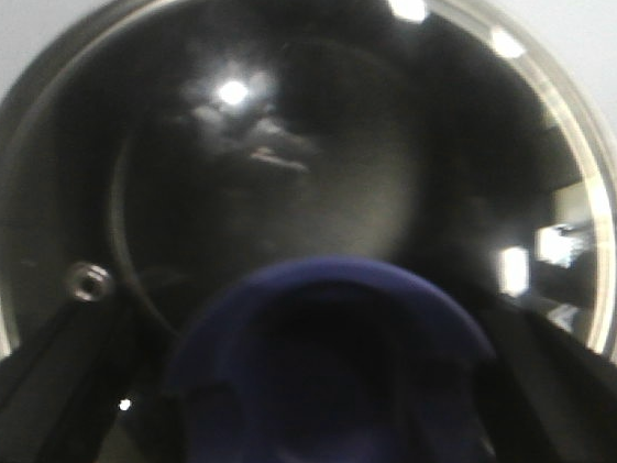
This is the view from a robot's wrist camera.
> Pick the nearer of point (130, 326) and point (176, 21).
point (130, 326)
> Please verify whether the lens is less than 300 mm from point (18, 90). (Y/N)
Y
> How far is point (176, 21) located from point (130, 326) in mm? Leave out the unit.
81
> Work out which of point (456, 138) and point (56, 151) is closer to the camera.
point (56, 151)
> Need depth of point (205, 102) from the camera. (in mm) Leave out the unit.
202
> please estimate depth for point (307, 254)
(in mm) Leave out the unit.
223
